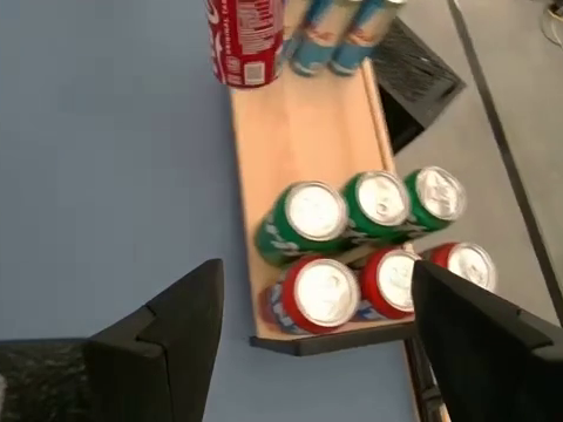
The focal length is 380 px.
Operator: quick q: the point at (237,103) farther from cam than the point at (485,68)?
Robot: no
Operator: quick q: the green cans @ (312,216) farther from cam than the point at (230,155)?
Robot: no
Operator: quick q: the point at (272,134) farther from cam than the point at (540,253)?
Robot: no
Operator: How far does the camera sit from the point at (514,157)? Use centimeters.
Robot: roughly 185.1 cm
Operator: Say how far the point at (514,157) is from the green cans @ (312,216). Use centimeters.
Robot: roughly 191.6 cm
